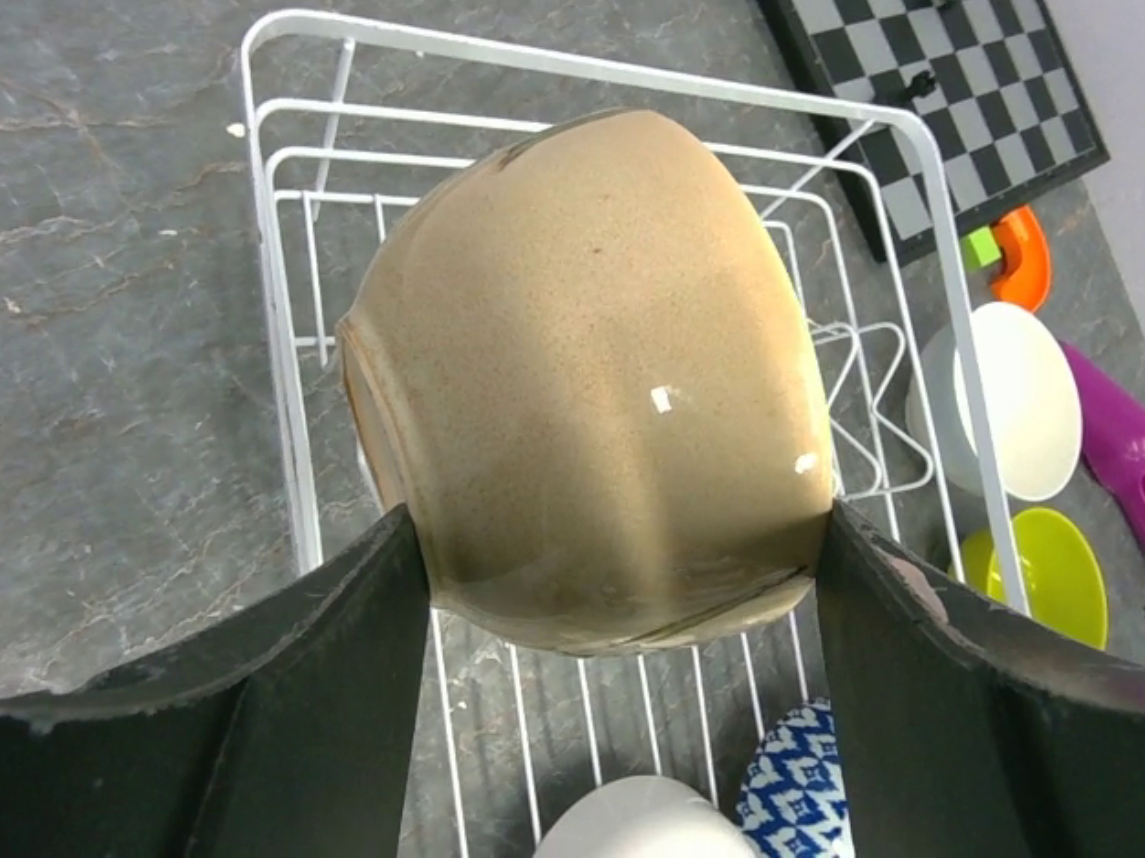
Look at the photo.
More than 20 cm wide: is that true of the speckled bowl @ 584,390?
(A) Yes
(B) No
Answer: B
